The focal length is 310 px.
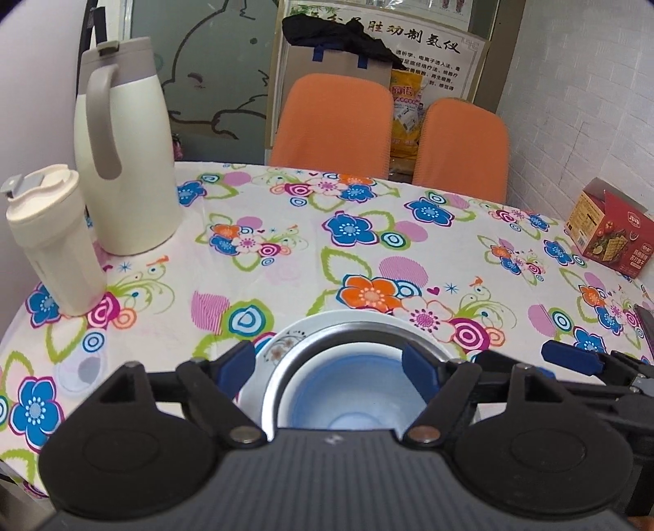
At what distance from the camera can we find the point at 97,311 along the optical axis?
25.1 cm

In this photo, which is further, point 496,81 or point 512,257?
point 496,81

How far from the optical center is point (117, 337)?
236 mm

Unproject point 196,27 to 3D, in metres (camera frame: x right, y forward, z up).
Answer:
(-0.669, 0.973, 1.159)

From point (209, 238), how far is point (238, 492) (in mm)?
365

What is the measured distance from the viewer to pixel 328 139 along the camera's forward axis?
2.897 ft

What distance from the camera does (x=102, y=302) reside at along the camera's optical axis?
260mm

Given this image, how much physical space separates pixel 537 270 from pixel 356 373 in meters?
0.405

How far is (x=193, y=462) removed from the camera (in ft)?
0.151

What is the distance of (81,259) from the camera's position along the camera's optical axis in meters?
0.218

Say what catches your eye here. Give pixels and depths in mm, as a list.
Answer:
- table (285, 253): 366 mm
- orange chairs (330, 122): 863 mm

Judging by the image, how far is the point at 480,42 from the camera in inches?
38.77

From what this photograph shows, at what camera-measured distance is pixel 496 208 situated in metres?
0.575

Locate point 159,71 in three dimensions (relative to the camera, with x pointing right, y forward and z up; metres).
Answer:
(-0.907, 1.098, 1.019)

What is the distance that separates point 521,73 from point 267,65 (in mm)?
1171

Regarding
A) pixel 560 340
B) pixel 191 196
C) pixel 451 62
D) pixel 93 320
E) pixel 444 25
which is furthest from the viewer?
pixel 451 62

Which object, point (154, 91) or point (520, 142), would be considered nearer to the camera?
point (154, 91)

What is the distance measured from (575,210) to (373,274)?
57.2 centimetres
